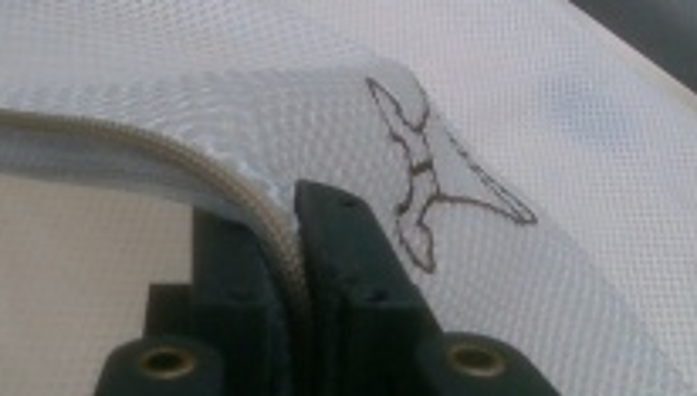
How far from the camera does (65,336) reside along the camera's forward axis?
20.9 cm

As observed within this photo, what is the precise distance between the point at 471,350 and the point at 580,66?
344 millimetres

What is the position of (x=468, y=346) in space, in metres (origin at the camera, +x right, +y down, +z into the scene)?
(0.011, 0.014, 0.075)

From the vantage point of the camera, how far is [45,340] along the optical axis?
20.6 cm

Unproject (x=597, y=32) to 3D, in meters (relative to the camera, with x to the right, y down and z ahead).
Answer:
(0.132, -0.091, 0.433)

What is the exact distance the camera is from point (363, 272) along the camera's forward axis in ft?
0.273

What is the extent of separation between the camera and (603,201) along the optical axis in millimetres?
342

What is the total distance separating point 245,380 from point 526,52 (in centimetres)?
33.4

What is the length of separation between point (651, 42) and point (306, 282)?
2181mm

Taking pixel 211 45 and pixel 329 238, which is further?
pixel 211 45

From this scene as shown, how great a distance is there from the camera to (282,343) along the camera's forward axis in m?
0.088

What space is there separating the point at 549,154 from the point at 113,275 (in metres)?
0.207

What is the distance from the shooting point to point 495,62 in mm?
371

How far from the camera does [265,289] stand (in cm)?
8.3

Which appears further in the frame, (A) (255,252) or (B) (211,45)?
(B) (211,45)

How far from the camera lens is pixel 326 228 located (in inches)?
3.63

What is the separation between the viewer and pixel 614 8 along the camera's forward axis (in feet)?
6.936

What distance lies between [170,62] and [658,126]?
25.5 cm

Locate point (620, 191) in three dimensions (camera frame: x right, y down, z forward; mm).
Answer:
(116, -3, 349)

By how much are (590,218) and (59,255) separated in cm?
22.0
